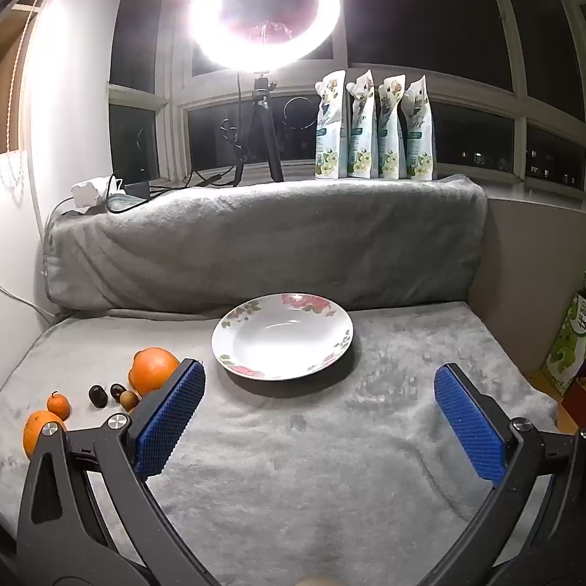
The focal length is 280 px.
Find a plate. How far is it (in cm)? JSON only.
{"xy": [283, 336], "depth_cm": 37.1}
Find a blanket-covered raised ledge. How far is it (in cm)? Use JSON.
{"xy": [266, 244], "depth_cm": 37.4}
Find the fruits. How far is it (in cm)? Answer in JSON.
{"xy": [153, 368], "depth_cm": 24.6}
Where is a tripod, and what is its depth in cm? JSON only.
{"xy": [270, 141], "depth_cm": 41.1}
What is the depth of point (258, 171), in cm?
104.5
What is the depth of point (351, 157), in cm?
51.2
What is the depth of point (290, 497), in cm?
17.5
